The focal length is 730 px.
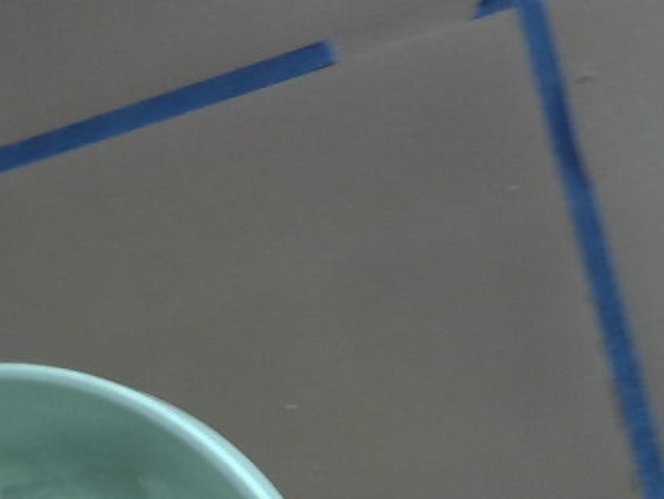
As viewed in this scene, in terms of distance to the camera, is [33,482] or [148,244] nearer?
[33,482]

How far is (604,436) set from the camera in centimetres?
26.5

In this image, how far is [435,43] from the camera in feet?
0.902

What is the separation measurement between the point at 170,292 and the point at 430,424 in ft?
0.361

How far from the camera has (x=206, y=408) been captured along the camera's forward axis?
0.900 feet

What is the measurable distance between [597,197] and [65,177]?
0.200 m

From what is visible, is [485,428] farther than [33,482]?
Yes

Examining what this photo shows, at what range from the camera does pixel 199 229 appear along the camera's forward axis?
0.278 m

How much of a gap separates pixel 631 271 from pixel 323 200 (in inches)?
4.46

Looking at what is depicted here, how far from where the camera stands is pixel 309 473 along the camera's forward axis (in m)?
0.271

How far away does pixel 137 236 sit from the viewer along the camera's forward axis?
0.279 meters

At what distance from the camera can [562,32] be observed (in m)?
0.272

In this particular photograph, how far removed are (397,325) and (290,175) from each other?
0.069m

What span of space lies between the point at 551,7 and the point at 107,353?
21.0 cm

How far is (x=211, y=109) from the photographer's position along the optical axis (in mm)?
279

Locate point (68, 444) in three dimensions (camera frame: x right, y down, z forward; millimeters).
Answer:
(-69, 51, 184)

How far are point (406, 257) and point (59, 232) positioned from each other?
13.6 cm

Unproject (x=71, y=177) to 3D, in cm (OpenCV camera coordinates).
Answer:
(-10.2, -2.9, 28.2)

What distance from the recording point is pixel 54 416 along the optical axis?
18.0 cm

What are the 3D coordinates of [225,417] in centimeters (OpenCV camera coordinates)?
(-4.1, 6.4, 27.4)
